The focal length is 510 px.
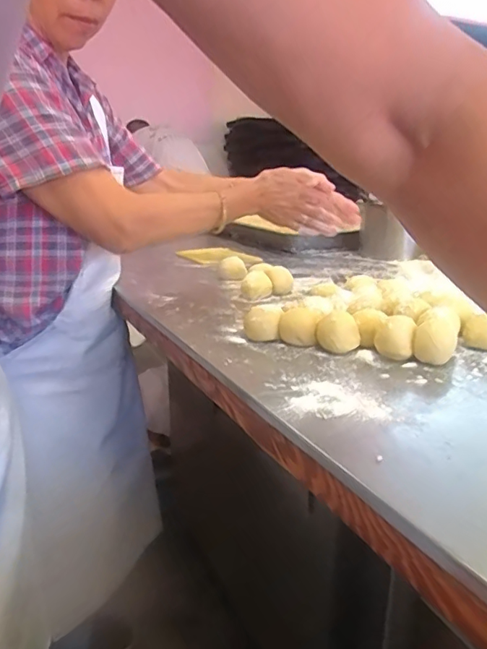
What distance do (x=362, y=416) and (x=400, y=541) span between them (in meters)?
0.108

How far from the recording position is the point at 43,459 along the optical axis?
2.278 feet

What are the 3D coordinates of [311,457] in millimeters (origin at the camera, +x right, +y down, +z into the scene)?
(43, 84, 319)

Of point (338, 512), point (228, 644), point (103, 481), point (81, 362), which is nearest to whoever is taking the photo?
point (338, 512)

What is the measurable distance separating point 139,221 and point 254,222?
0.409 metres

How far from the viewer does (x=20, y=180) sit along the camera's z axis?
0.614 metres

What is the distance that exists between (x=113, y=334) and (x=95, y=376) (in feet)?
0.226

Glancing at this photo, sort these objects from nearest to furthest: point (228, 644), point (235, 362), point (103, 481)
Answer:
point (235, 362) < point (103, 481) < point (228, 644)

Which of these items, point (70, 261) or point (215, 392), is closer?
point (215, 392)

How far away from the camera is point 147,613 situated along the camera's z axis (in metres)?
1.166

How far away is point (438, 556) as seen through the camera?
9.12 inches

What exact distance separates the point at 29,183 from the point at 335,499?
52.5cm

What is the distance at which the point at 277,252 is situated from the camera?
1.032 meters

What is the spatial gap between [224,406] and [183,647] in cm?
92.5

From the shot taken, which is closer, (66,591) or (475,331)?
(475,331)

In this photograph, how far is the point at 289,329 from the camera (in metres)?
0.496

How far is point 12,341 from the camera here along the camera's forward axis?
67.3 centimetres

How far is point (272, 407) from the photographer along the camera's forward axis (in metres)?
0.366

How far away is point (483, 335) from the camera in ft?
1.607

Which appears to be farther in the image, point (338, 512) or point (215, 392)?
point (215, 392)

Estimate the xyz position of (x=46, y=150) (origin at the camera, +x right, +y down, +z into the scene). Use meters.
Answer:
(-0.240, -0.212, 0.615)

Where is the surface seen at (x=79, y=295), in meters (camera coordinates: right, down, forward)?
(-0.235, -0.041, 0.721)

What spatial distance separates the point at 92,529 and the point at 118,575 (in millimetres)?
144
